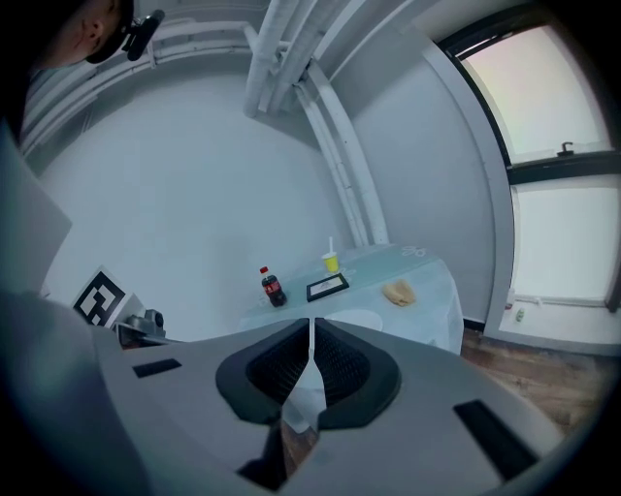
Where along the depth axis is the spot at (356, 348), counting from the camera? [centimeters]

6.3 cm

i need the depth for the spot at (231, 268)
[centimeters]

88.0 cm

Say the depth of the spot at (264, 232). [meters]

0.980 m

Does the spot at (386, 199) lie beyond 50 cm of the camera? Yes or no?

yes

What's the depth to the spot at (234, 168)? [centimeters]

87.1 cm

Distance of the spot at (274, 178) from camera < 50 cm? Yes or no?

no

